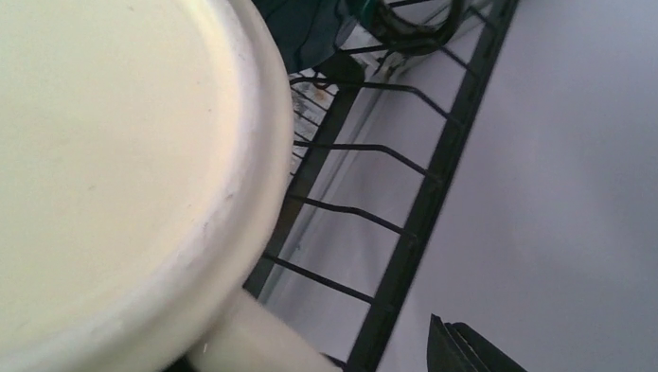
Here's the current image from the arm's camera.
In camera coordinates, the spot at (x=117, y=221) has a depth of 64 millimeters.
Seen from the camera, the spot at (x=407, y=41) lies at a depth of 156 millimeters.
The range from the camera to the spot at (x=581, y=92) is 219 millimeters.
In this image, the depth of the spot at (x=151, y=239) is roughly 63 millimeters.
